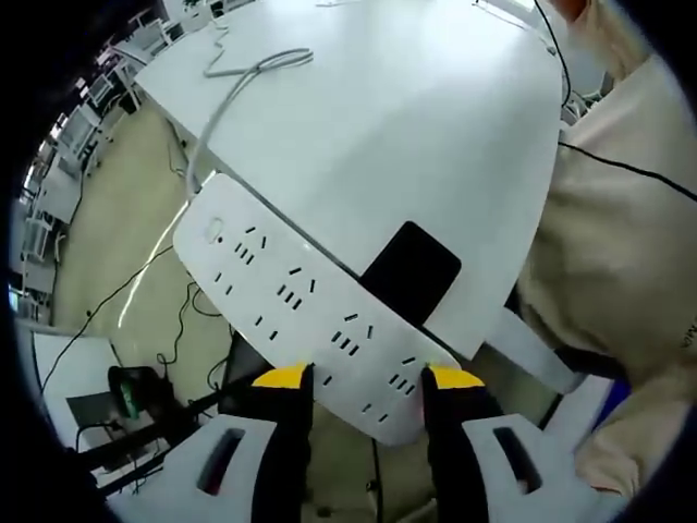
| the white power strip located at (294, 295) z distance from camera | 0.128 m |
| the black mounting bracket located at (410, 272) camera distance | 0.146 m |
| depth separation the spot at (333, 398) to the spot at (208, 120) | 0.051 m |
| greater camera distance (the spot at (448, 204), the spot at (266, 422)) | the spot at (448, 204) |
| the black mounting bracket located at (410, 272) distance from the spot at (448, 204) | 0.062 m |
| line length the white power strip located at (294, 295) to the spot at (419, 452) | 1.067 m |
| measured depth of the spot at (339, 279) | 0.131 m |
| the spot at (419, 452) distance from viewpoint | 0.733 m |
